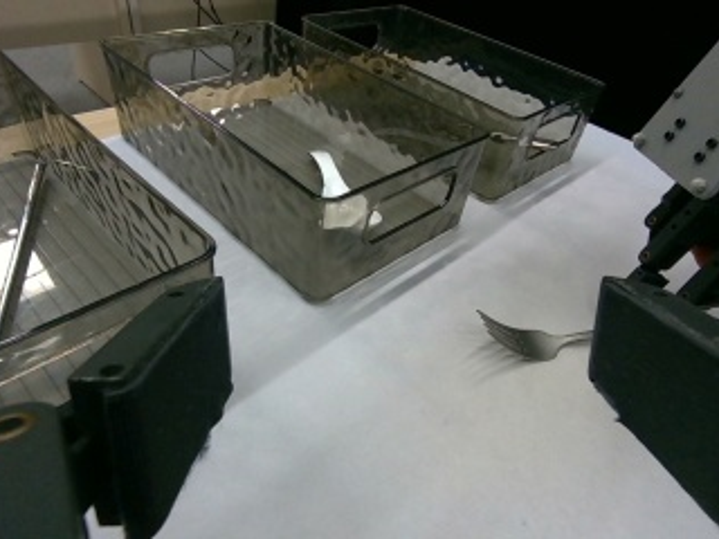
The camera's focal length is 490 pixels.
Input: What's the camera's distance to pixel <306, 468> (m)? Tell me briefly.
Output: The camera sees pixel <306, 468> at a depth of 0.219 meters.
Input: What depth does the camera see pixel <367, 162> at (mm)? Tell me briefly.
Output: From the lens, pixel <367, 162> is about 424 millimeters away.
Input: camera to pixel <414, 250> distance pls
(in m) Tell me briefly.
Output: The range from the camera to pixel <414, 250> is 0.345 meters.
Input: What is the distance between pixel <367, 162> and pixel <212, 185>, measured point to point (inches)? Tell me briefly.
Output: The actual distance between pixel <367, 162> and pixel <212, 185> is close to 5.8 inches.
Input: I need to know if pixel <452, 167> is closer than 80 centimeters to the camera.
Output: Yes.
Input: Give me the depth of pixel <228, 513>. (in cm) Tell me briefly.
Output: From the viewpoint of this photo, pixel <228, 513> is 20.1 centimeters away.
